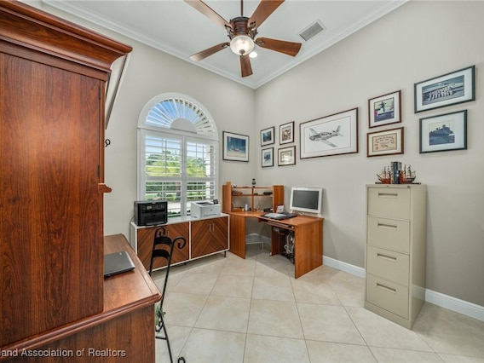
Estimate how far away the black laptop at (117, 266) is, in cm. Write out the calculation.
Endpoints: (103, 274), (135, 265)
True span ≈ 20.6 cm
Span in the image = √((135 − 103)² + (274 − 265)²) = 33 px
Focal length ≈ 200 px
Depth = focal length × true span / span in the image = 200 × 20.6 / 33 = 124.8 cm
